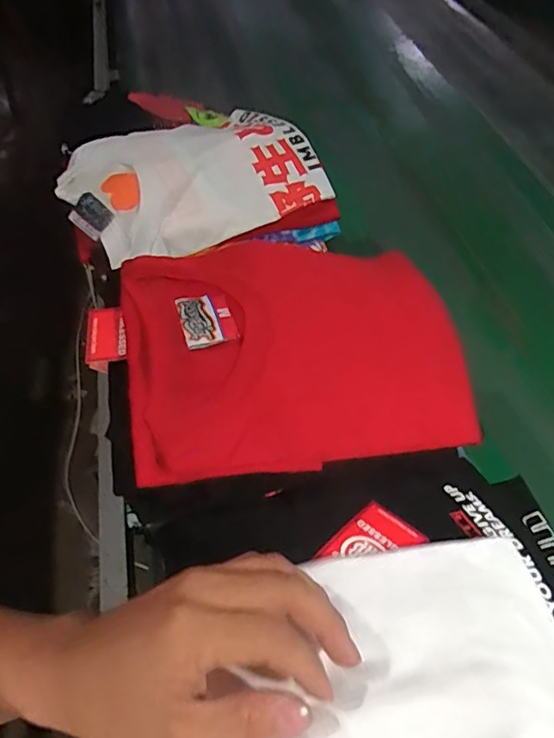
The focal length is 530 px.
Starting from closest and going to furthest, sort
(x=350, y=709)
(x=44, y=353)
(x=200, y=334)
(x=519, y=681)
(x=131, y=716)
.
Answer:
1. (x=131, y=716)
2. (x=350, y=709)
3. (x=519, y=681)
4. (x=200, y=334)
5. (x=44, y=353)

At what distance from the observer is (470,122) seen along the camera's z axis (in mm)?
1337

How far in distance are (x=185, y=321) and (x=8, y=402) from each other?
162.5cm

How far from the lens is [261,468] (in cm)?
37.1

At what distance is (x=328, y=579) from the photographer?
1.062ft

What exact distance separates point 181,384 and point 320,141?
78.3cm

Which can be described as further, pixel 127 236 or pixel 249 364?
pixel 127 236

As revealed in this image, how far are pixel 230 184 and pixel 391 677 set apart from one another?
507mm

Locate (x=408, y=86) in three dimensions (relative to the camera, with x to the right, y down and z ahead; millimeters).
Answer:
(379, -817, 1530)

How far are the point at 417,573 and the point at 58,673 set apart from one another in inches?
8.36

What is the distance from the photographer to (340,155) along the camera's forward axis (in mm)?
1018

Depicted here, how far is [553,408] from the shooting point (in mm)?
739

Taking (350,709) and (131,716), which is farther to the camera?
(350,709)

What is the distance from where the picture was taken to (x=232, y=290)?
423 mm

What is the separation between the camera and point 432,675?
28.2 centimetres

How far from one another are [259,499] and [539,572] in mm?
211

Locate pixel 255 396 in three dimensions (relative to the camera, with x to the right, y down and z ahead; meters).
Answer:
(-0.015, 0.020, 0.381)

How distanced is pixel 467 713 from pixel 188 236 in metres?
0.49

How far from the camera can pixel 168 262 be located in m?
0.46

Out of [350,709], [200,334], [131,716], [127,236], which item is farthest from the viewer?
[127,236]

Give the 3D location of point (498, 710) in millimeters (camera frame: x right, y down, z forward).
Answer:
(112, 174, 269)

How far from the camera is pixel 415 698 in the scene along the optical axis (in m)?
0.27

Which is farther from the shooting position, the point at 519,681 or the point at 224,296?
the point at 224,296
